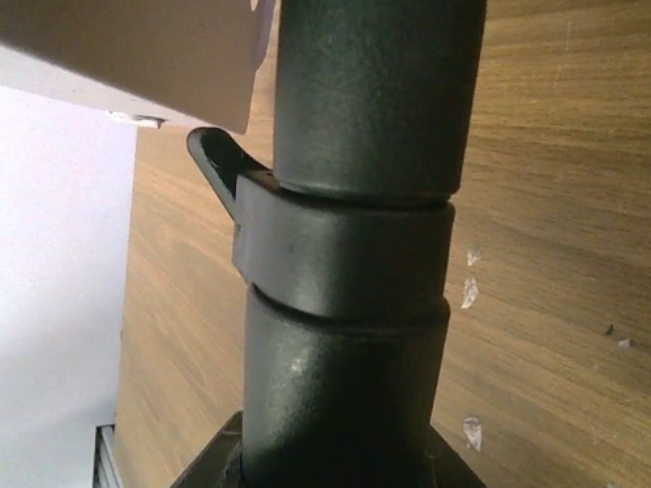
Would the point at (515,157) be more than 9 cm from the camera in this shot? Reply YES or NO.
YES
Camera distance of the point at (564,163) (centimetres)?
12.3 cm
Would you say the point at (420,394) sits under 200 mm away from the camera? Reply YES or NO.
YES
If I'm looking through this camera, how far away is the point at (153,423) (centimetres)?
41.9 cm
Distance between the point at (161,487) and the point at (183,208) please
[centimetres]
22.3 cm
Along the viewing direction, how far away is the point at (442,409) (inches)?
6.0 in
